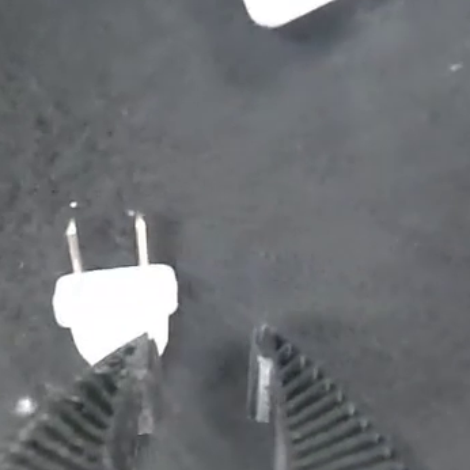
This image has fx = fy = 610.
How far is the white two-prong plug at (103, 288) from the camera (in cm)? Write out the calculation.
Physical size ≈ 2.7 cm
Edges: (53, 296), (177, 278)
Apparent size = √((177 - 53)² + (296 - 278)²) = 125 px
Depth = focal length · physical size / apparent size = 610 · 2.7 / 125 = 13.2 cm
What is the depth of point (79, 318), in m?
0.134
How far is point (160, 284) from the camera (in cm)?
13.2
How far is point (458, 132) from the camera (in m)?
0.125
